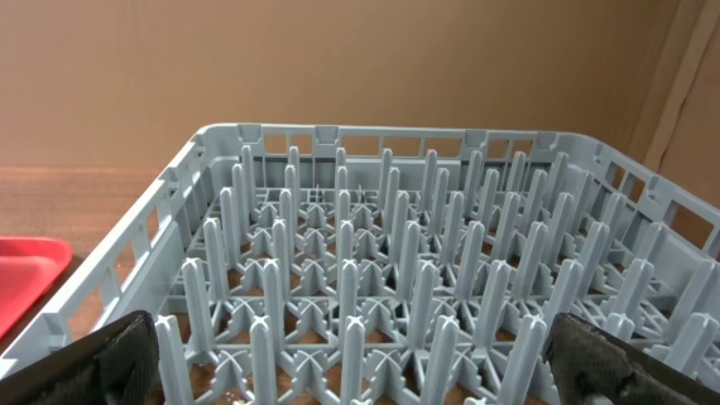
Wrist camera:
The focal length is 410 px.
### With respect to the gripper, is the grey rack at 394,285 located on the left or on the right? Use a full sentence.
To line up with the grey rack at 394,285, the gripper must shift right.

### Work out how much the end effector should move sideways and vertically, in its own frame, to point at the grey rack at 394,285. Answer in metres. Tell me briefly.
You'd move 0.038m right and 0.185m down.

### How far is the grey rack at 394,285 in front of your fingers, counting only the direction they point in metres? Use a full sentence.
Along the gripper's pointing direction, the grey rack at 394,285 lies ahead of the fingertips by 0.247m.

